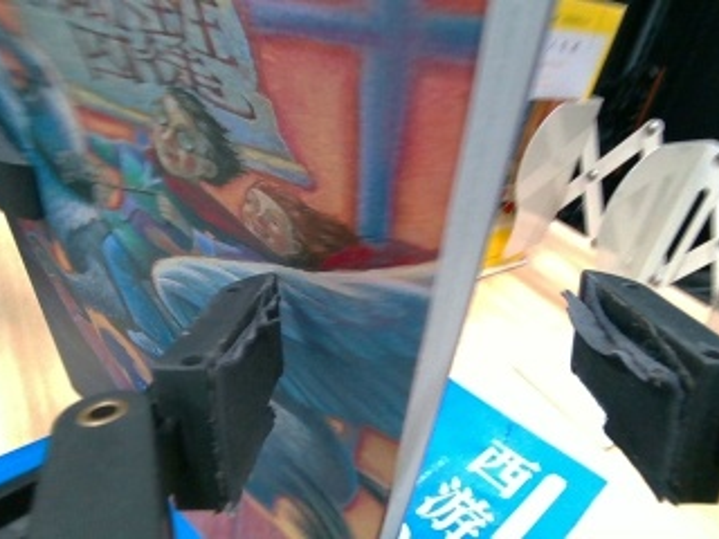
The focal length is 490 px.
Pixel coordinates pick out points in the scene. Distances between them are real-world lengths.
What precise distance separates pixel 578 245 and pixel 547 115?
208 millimetres

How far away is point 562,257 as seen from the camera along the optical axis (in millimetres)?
482

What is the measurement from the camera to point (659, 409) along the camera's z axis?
6.9 centimetres

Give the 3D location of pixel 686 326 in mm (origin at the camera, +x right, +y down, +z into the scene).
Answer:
(50, 9, 72)

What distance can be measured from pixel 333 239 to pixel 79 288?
13.9cm

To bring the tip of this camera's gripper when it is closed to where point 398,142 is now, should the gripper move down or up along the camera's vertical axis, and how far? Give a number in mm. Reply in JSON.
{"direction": "up", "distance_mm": 30}

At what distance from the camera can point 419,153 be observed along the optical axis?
0.079 metres

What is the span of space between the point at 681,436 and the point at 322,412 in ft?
0.253

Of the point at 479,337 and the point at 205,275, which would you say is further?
the point at 479,337

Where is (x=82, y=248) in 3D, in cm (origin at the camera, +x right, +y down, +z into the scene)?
(-9.5, -0.7, 17.1)

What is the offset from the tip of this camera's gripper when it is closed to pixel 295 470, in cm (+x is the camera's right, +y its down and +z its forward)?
(-3.3, 4.8, 2.6)

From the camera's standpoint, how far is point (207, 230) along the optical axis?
0.123m

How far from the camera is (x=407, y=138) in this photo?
79mm

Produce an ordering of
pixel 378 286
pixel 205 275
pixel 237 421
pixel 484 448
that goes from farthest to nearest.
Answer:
pixel 484 448 → pixel 205 275 → pixel 378 286 → pixel 237 421

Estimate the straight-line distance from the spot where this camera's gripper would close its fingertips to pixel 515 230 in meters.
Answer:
0.329

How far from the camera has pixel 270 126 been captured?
0.096 meters

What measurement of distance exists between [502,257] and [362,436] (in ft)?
1.141

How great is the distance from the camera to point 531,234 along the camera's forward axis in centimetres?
43.3

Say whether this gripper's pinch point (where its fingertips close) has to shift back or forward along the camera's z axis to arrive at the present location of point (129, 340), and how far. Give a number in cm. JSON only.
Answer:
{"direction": "forward", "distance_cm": 7.3}

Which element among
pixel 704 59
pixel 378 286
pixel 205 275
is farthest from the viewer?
pixel 704 59

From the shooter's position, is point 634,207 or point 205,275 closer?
point 205,275

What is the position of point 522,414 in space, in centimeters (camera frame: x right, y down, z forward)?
(10.2, 9.1, 29.9)

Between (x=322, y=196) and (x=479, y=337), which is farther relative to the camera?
(x=479, y=337)

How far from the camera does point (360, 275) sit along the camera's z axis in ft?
0.316

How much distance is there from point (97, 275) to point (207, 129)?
9.5 centimetres

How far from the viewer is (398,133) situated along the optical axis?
80 millimetres

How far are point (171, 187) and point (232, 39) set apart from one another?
0.045 meters
